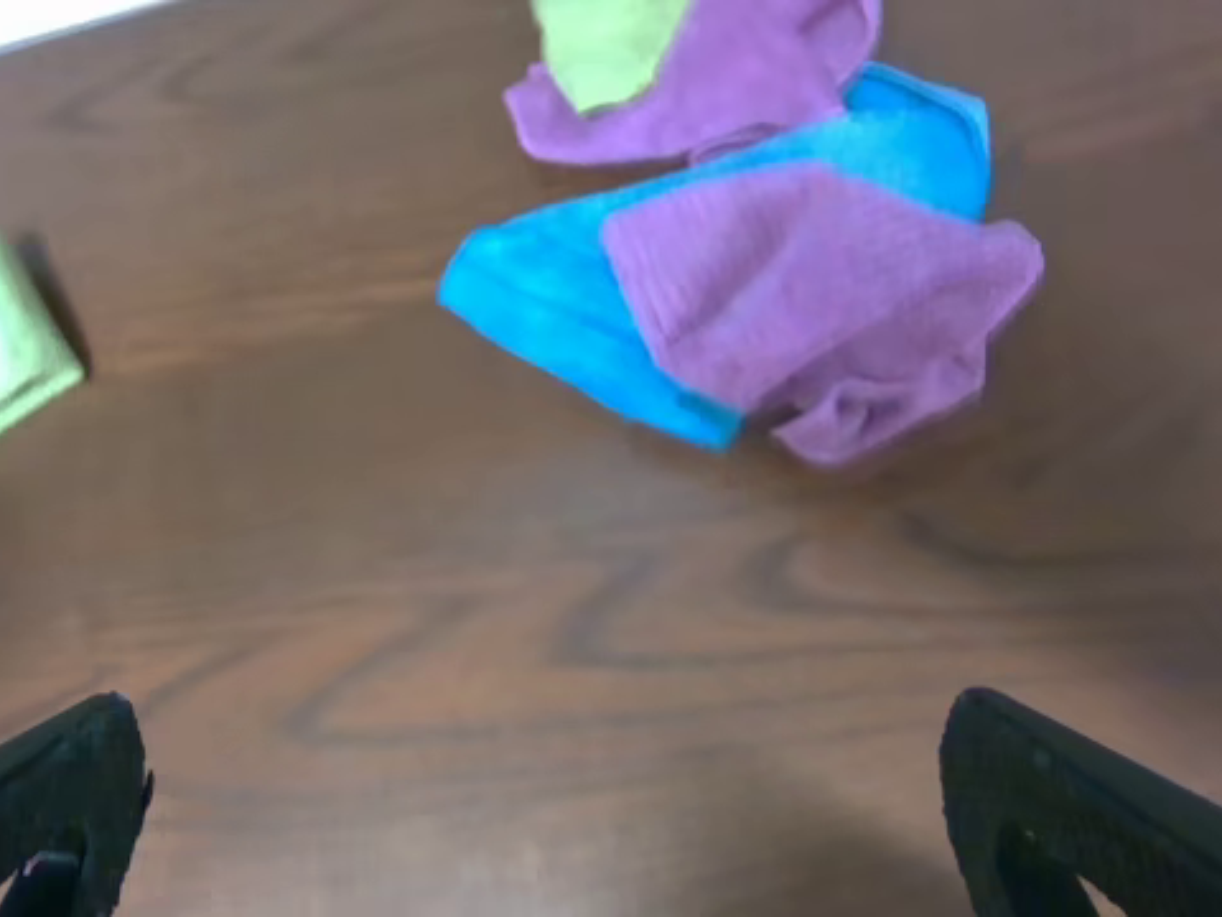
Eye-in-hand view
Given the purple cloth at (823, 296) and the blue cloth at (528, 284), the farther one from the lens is the blue cloth.
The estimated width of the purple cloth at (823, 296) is 105 mm.
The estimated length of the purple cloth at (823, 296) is 186 mm.
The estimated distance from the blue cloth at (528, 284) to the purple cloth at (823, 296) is 176 mm.
